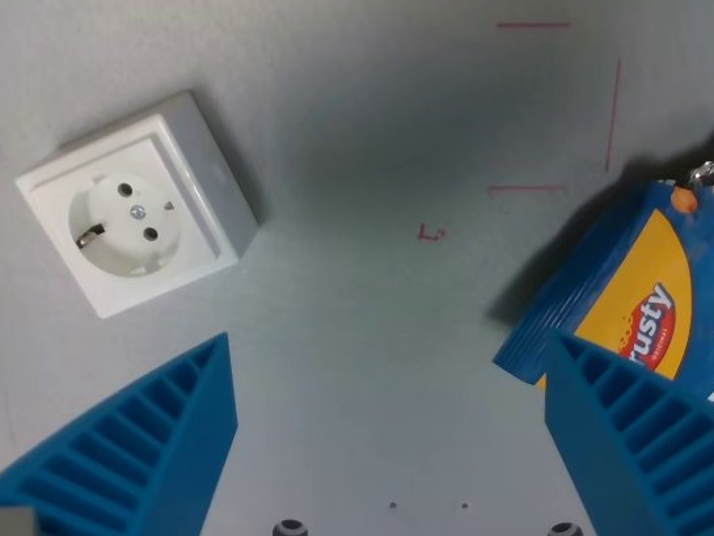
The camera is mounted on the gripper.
- In the actual world, the white wall socket block @ (135, 207) is how far from the spot at pixel (491, 489)?
- 0.205 metres
- Where along the depth axis is the blue snack bag, counting from the camera?
- 0.297 metres
- What margin of depth does the spot at pixel (250, 308) have over the spot at pixel (508, 7)?
- 0.045 metres
